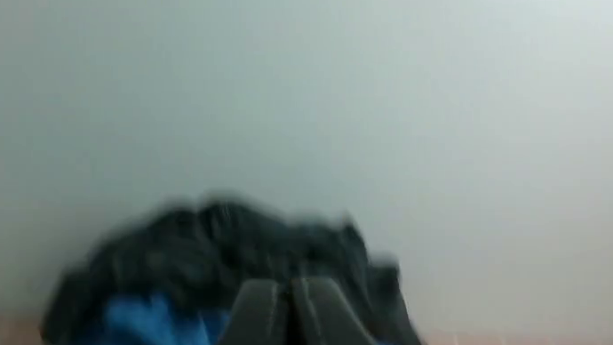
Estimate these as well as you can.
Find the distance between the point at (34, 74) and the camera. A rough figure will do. about 658 mm
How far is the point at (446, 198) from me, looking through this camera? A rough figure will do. about 727 mm
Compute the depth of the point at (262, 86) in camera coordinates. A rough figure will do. about 675 mm
